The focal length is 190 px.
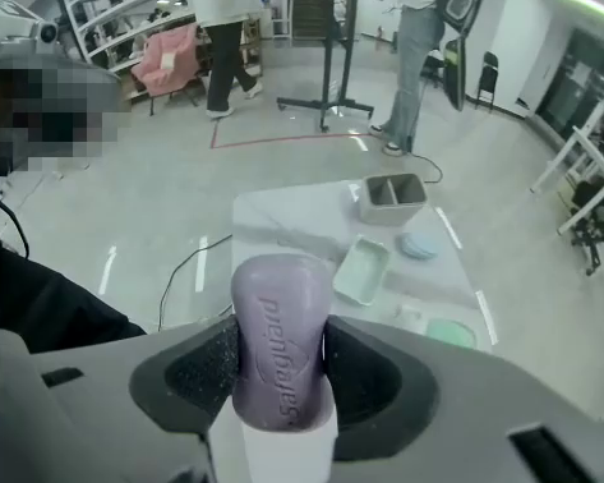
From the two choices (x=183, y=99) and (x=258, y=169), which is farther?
(x=183, y=99)

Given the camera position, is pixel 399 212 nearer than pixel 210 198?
Yes

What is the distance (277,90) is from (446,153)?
185.8cm

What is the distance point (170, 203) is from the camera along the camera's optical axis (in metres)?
0.999

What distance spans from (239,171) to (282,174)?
28.0cm

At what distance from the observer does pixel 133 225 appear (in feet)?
3.008

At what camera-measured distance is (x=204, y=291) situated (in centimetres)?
77.4

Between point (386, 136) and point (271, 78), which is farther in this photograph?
point (271, 78)

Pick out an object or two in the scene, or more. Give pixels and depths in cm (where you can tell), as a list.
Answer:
- dish (363, 270): 37.7 cm
- rack (328, 21)

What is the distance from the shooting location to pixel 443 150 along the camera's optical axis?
52.98 inches

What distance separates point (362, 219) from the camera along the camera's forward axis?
0.432 metres

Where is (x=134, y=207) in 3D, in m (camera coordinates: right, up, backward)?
(-1.081, 0.204, -0.979)

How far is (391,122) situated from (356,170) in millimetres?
521

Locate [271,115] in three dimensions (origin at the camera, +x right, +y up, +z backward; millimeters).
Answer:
(-256, 1110, -1488)

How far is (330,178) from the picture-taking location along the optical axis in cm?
111.0

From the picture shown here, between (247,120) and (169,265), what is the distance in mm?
1340

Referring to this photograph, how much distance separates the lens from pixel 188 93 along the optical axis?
1796mm

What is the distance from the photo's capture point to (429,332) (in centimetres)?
26.9
